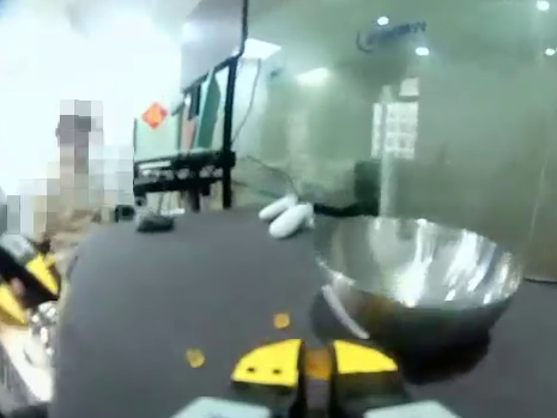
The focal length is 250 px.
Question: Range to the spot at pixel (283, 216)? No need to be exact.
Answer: Roughly 51 centimetres.

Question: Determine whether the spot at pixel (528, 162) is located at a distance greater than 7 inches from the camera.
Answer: Yes

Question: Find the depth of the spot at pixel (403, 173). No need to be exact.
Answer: Somewhere near 58 centimetres.

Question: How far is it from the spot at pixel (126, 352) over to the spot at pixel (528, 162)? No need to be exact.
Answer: Around 66 centimetres.

